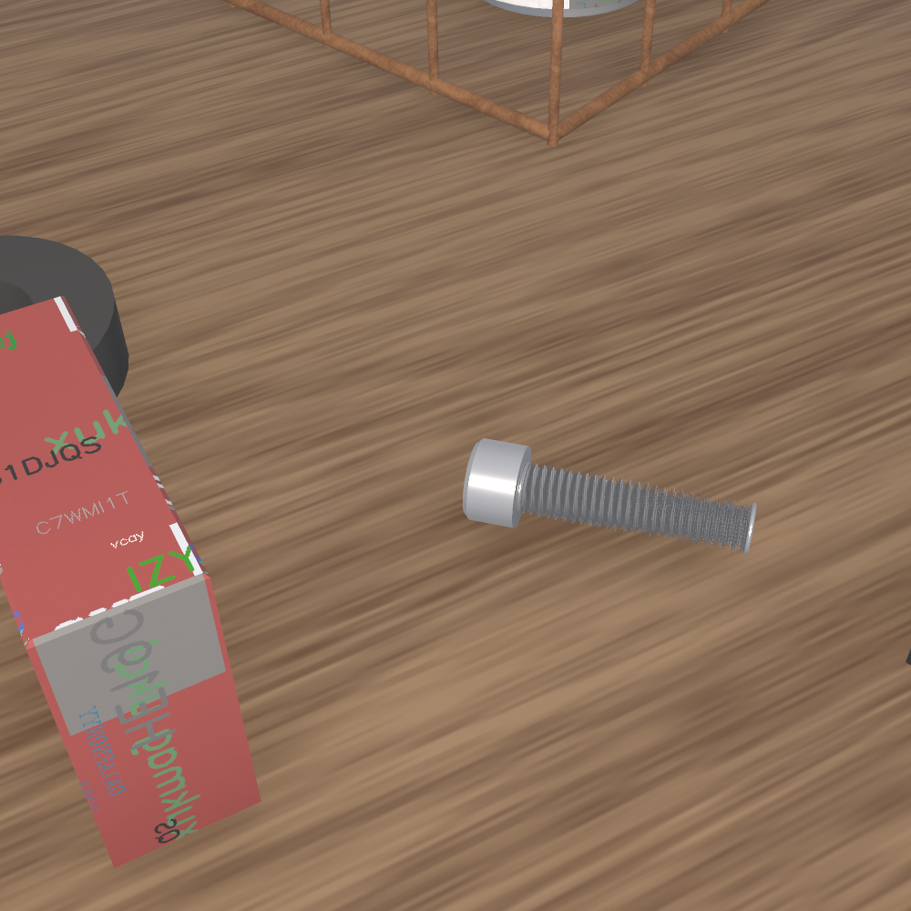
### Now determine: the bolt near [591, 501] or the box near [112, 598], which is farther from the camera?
bolt

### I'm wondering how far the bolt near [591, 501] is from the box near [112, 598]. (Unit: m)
0.119

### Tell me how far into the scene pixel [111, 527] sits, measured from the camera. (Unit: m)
0.209

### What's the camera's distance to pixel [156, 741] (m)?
0.222

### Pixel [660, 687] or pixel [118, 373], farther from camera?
pixel [118, 373]

